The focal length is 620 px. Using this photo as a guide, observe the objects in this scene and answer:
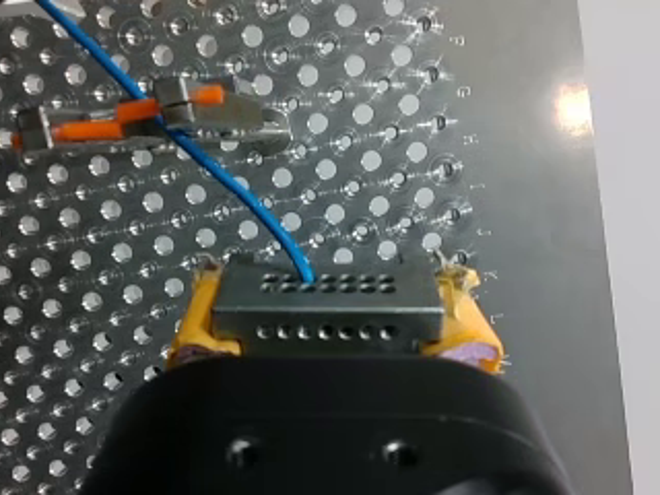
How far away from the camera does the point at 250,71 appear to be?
0.973ft

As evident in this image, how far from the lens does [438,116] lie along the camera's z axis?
0.292 m

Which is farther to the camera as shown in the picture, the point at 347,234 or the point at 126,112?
the point at 347,234

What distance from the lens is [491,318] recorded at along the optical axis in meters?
0.308

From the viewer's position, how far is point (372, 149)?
297mm

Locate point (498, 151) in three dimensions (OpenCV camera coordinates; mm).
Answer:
(79, -45, 293)

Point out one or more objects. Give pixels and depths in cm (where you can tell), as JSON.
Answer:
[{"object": "blue cable", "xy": [211, 166]}, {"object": "orange-levered clip", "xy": [149, 114], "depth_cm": 11.7}, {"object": "grey connector block", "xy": [324, 304]}]

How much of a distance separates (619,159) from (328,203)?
142mm

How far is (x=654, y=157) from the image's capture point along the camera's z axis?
30.3cm

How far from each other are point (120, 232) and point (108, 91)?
0.064 meters

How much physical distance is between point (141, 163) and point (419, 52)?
0.139 meters

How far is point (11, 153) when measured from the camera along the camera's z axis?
0.952ft

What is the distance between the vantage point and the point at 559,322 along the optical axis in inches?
12.11

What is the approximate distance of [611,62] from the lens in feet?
0.969

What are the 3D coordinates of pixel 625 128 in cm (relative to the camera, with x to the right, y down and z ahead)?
(14.2, -5.7, 30.1)

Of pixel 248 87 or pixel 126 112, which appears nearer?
pixel 126 112

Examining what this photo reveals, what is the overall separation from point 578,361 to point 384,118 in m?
0.155
